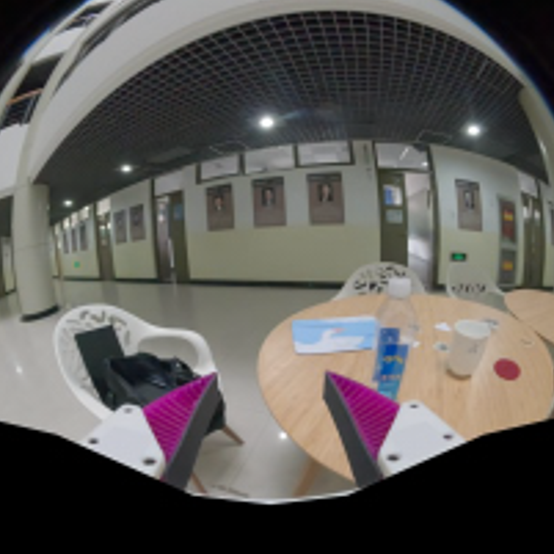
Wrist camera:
Out of the point at (103, 392) and the point at (84, 213), which is closer in?
=> In the comparison between the point at (103, 392) and the point at (84, 213), the closer to the camera is the point at (103, 392).
The point at (89, 166) or the point at (260, 208): which one is nearer the camera?
=> Between the point at (260, 208) and the point at (89, 166), the nearer to the camera turns out to be the point at (89, 166).
Depth of the point at (158, 285) from the viewer?
=> In camera coordinates, the point at (158, 285) has a depth of 4.95 m.
Camera-wise, the point at (395, 376) or the point at (367, 205), which is closer?
=> Between the point at (395, 376) and the point at (367, 205), the one closer to the camera is the point at (395, 376).
